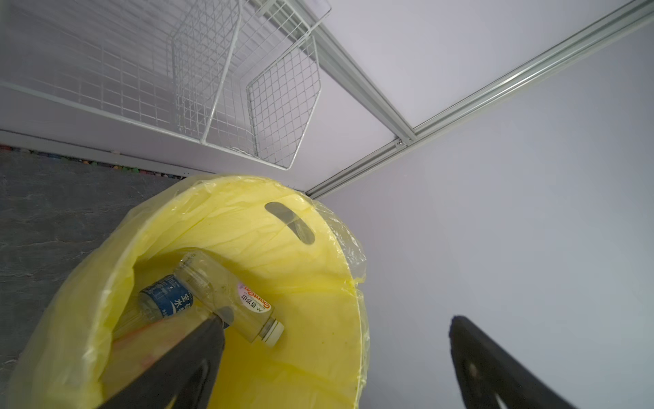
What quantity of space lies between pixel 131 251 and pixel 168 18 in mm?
268

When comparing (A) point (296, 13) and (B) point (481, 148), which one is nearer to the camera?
(A) point (296, 13)

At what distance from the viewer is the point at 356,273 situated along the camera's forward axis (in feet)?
1.02

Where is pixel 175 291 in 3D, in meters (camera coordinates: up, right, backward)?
(-0.105, -0.195, -0.288)

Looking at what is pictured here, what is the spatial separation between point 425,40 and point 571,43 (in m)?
0.29

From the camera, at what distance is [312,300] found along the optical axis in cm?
33.1

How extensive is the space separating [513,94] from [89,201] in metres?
0.84

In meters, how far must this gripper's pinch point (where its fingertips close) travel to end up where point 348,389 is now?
0.20

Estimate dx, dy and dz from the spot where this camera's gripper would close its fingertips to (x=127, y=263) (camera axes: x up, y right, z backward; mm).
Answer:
(15, -125, -48)

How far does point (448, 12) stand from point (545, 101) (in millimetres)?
310

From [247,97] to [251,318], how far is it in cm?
34.1

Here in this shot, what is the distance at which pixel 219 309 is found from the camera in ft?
1.03

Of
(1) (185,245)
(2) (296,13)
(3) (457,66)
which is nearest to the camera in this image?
(2) (296,13)

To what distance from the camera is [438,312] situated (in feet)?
1.89

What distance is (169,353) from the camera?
76 millimetres

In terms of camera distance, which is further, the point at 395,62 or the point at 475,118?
the point at 475,118

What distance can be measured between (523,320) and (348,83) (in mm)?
573

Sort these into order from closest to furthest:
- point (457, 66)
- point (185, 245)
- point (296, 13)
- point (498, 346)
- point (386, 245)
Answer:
1. point (498, 346)
2. point (296, 13)
3. point (185, 245)
4. point (457, 66)
5. point (386, 245)

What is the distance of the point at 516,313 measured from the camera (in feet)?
1.61

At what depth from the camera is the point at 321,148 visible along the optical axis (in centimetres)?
61.5

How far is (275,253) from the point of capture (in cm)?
35.9

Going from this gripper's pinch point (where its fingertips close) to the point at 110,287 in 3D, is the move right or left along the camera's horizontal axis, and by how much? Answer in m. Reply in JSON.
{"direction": "left", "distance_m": 0.125}

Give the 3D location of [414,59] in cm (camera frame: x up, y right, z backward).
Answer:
(24.1, 15.1, -41.9)

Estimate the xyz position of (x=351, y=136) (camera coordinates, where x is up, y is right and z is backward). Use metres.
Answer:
(0.160, 0.053, -0.607)

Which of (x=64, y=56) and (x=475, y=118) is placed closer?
(x=64, y=56)

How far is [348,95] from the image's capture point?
471mm

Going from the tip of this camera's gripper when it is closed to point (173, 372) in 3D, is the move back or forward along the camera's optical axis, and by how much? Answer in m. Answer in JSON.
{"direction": "back", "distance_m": 0.022}
